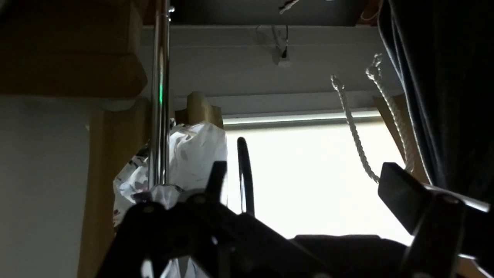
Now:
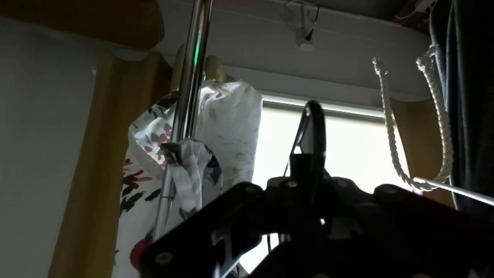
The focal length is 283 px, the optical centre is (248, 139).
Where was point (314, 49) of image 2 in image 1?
[292, 64]
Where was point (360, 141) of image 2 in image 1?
[353, 143]
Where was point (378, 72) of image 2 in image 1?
[336, 88]
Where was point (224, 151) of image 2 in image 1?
[197, 187]
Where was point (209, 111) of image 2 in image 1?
[181, 154]
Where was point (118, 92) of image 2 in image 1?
[112, 142]
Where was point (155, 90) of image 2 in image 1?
[146, 135]
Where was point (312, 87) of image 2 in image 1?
[297, 100]
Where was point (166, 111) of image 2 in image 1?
[145, 160]
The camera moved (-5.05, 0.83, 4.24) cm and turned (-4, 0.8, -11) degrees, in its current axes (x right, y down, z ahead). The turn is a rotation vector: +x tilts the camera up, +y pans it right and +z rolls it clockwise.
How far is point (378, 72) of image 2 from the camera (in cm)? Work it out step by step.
In image 1: (336, 88)
Lens distortion: small
Without the rotation = (336, 88) rotated by (4, -0.8, 11) degrees = (343, 85)
Disparity in x = 343 - 378 = -35 px
Pixels from centre = 343 - 248 = 95 px
Depth = (focal length * move right - pixels from centre * move ahead) / disparity = (283 * (-5.05) - 95 * 4.24) / (-35) = (-1429.15 - 402.8) / (-35) = -1831.95 / (-35) = 52.3 cm
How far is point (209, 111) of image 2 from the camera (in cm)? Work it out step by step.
In image 1: (181, 154)
Lens distortion: small
Without the rotation = (181, 154) rotated by (4, -0.8, 11) degrees = (177, 121)
Disparity in x = 177 - 209 = -32 px
Pixels from centre = 177 - 248 = -71 px
Depth = (focal length * move right - pixels from centre * move ahead) / disparity = (283 * (-5.05) - (-71) * 4.24) / (-32) = (-1429.15 - (-301.04)) / (-32) = -1128.11 / (-32) = 35.3 cm
